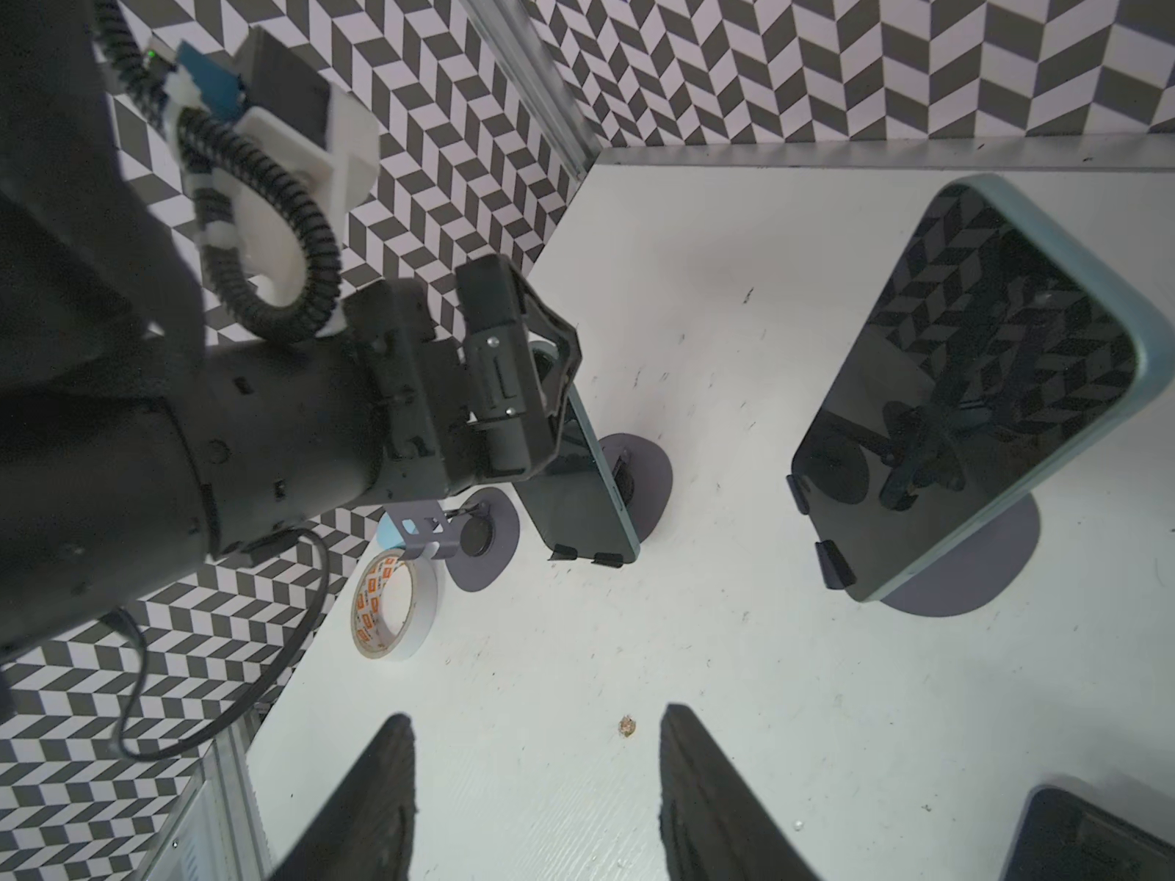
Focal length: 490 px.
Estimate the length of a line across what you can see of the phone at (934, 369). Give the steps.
Real span ≈ 7.0 cm
Opposite edges: (879, 296), (1027, 492)
Span in pixels = sqrt((1027 - 879)^2 + (492 - 296)^2) = 246 px
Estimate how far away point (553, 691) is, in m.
0.340
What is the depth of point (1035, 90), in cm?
27.0
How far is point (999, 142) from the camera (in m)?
0.301
